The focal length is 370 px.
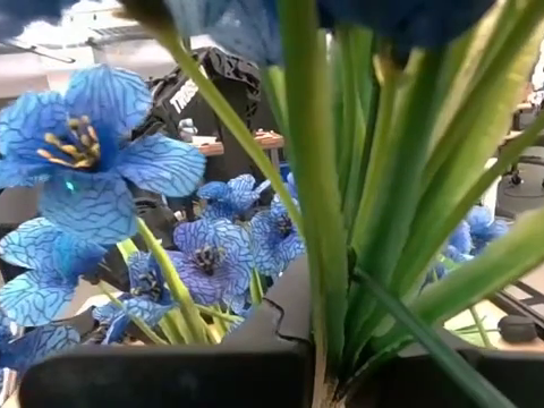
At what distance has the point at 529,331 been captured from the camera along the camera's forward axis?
1.529 feet

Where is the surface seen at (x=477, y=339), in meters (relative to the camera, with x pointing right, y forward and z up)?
(0.282, 0.482, -0.186)

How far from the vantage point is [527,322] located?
48.0 cm

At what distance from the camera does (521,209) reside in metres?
3.274

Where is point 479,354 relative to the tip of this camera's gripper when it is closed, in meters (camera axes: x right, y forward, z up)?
(0.004, -0.075, 0.005)

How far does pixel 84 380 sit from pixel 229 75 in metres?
0.562

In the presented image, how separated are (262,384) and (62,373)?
0.019 metres

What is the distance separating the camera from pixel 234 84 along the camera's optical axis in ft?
1.860

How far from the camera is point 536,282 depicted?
7.140 feet

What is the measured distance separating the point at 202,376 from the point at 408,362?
0.031 m

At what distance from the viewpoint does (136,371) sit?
3.5 centimetres

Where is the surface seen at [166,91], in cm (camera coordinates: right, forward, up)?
(-12.9, 45.6, 13.9)

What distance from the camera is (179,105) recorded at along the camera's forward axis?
1.498 feet

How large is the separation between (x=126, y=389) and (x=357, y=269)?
58 mm

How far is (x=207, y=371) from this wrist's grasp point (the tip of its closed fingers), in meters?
0.077

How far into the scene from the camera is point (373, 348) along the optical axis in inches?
2.60

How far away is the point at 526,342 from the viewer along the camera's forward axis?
46.0 cm

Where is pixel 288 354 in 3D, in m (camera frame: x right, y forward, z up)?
(0.002, 0.035, -0.014)
